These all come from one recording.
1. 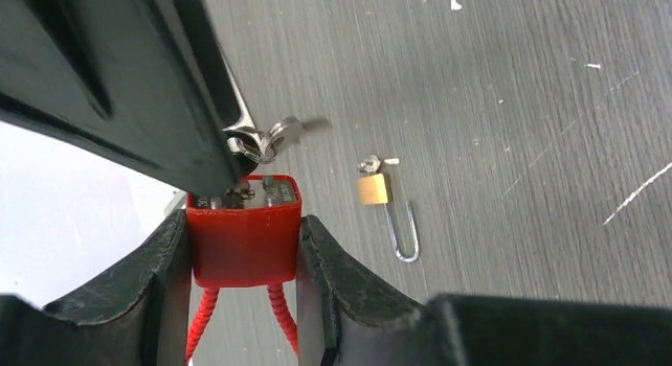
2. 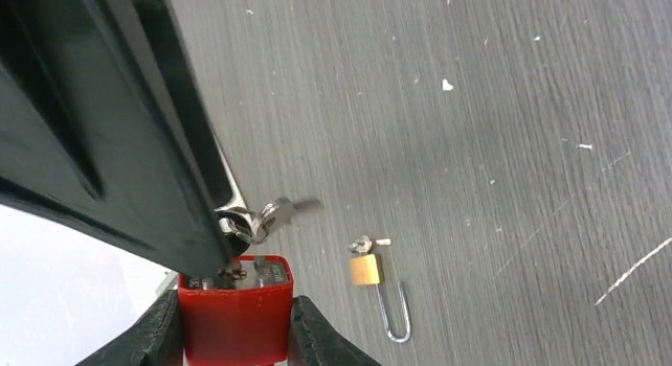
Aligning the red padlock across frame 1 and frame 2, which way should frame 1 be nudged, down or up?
down
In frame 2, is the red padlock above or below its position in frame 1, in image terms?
below
